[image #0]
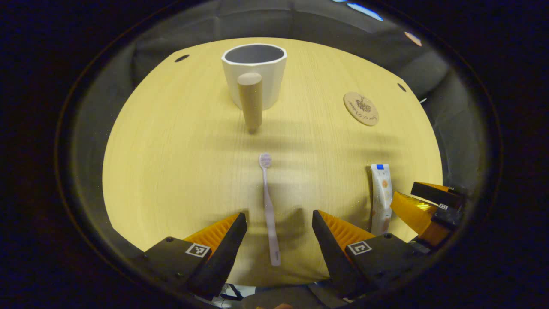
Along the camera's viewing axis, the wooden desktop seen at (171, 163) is 16.0 cm out.
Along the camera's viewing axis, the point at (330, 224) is 10.3 cm out.
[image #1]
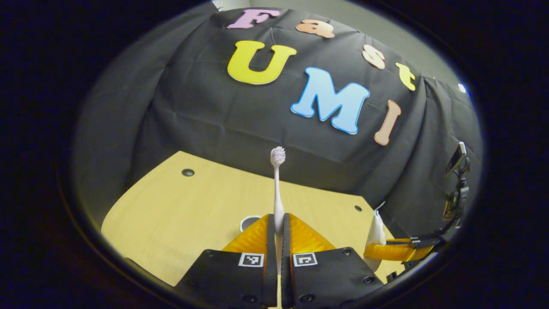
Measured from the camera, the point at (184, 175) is 53.3 cm away.
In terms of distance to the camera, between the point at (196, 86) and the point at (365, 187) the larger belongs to the point at (365, 187).
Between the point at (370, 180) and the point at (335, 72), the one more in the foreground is the point at (335, 72).
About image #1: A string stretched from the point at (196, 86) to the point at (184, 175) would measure 61.4 cm.
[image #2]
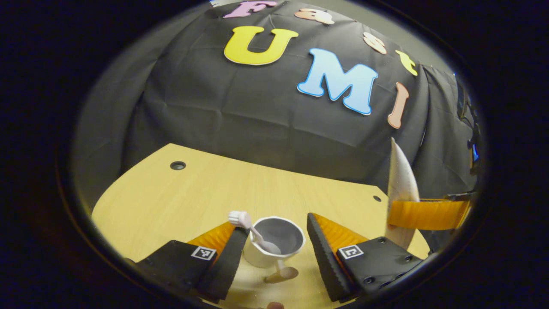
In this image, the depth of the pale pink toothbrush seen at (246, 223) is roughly 12.0 cm.
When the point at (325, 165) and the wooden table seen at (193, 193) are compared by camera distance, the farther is the point at (325, 165).
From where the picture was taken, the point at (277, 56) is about 51.8 cm away.
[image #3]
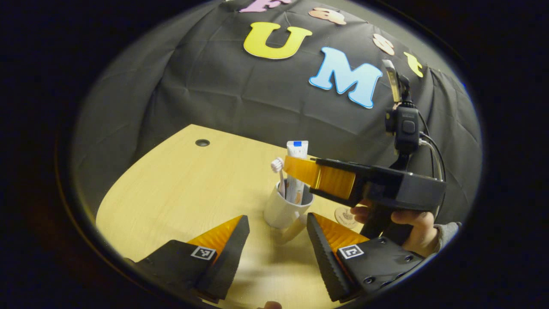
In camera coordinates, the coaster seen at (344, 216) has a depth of 36.2 cm.
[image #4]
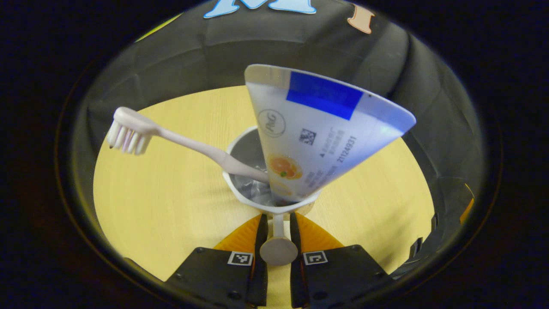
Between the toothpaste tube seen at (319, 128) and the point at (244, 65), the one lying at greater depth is the point at (244, 65).
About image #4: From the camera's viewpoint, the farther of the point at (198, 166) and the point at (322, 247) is the point at (198, 166).
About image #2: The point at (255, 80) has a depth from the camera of 56.5 cm.
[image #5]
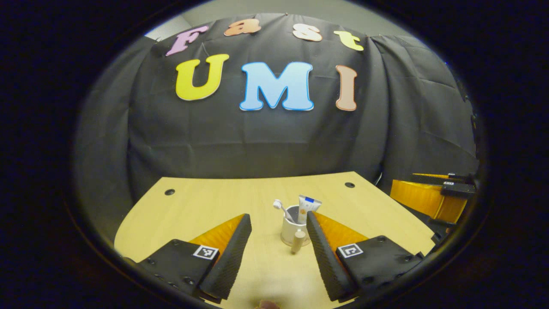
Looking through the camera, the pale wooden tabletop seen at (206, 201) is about 48.7 cm away.
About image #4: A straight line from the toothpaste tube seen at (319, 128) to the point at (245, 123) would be 29.7 cm long.
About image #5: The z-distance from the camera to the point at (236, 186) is 63.3 cm.
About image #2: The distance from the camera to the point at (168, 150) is 48.6 cm.
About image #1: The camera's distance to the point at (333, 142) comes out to 76.5 cm.
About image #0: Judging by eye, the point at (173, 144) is 16.7 cm from the camera.
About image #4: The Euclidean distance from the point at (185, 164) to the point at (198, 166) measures 3.5 cm.
